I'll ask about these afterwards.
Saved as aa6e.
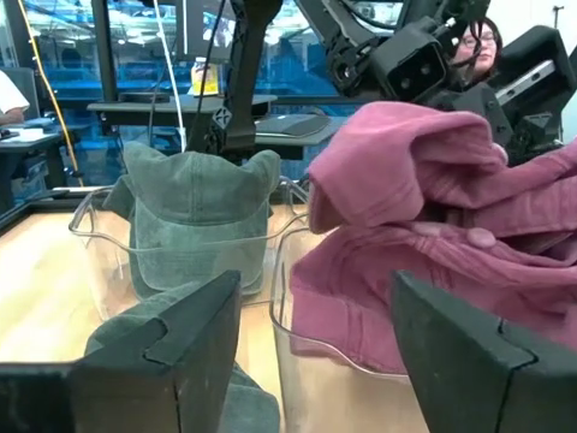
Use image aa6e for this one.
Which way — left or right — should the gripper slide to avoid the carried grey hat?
right
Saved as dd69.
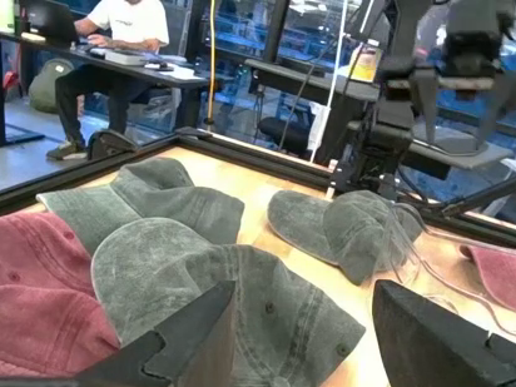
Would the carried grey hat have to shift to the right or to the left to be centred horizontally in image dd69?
left
